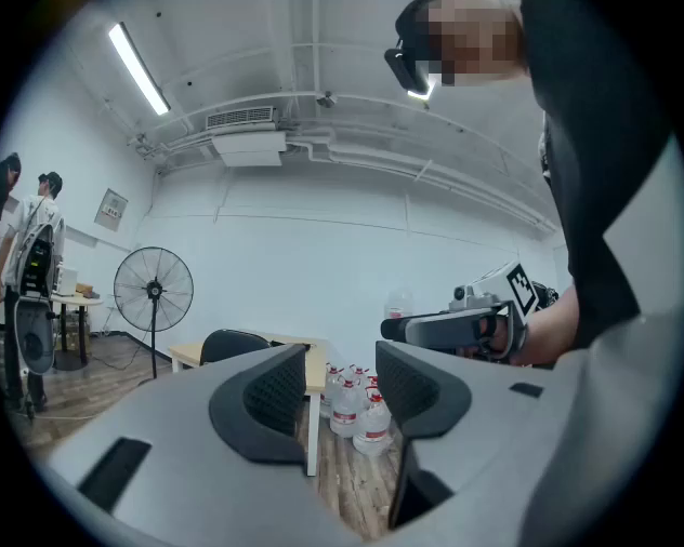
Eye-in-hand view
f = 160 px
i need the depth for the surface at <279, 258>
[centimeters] 196.9 cm or so.
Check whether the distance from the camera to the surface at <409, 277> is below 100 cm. no
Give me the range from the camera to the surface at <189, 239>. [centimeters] 188.9 cm from the camera.
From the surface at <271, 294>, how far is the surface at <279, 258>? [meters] I get 0.454 m.
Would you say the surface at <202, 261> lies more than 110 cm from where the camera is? yes
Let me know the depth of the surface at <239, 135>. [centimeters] About 144.1 cm from the camera.
